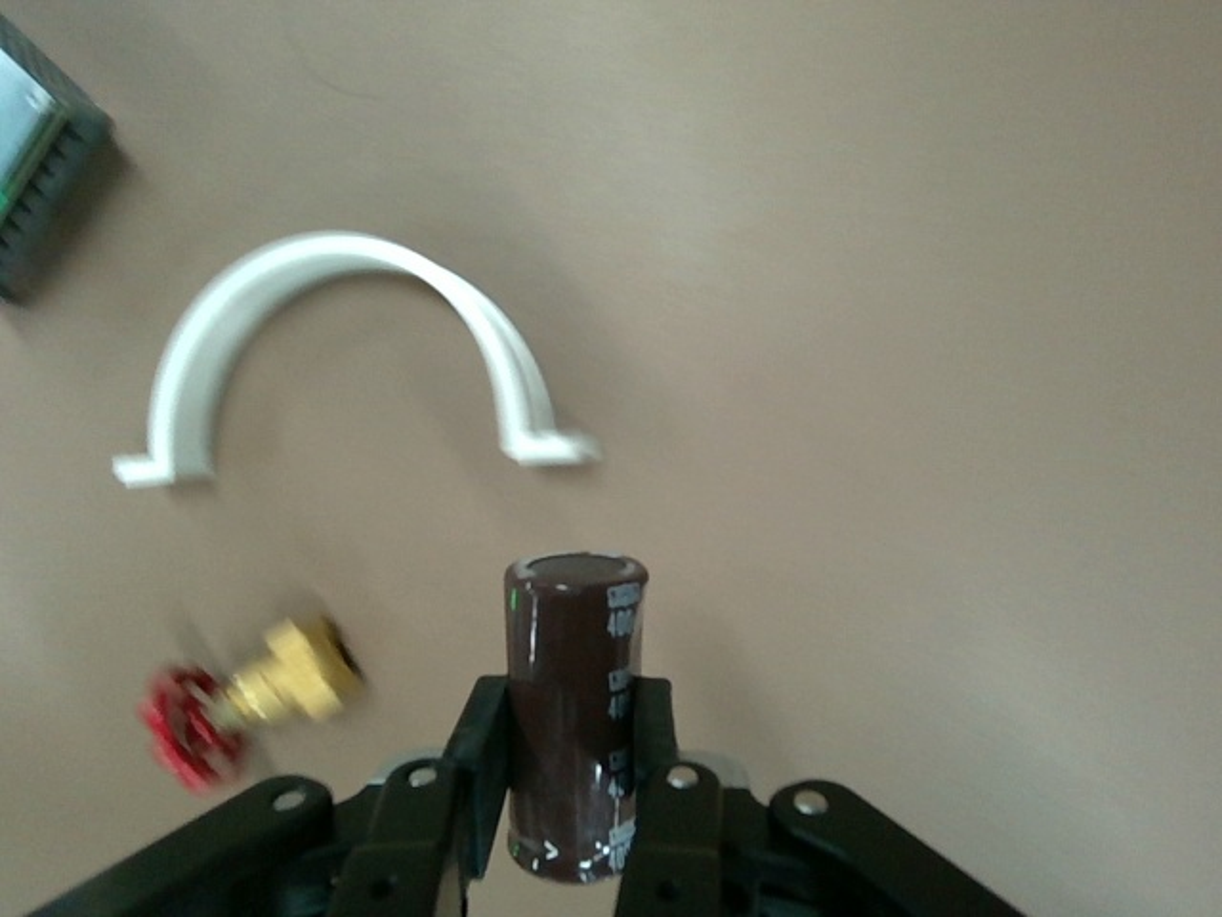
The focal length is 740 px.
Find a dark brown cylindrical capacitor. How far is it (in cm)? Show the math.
Pixel: (573, 707)
Endpoints: (575, 553), (575, 881)
Span in the image = 881 - 553 = 328 px
Actual span ≈ 6.5 cm
Depth = focal length × actual span / span in the image = 740 × 6.5 / 328 = 14.7 cm
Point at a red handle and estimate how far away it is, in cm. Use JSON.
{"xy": [180, 728], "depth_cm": 29.2}
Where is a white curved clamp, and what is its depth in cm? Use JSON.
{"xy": [191, 377], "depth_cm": 30.5}
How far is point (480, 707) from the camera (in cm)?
14.6
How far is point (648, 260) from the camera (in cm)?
28.4
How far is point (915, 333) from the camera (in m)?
0.268
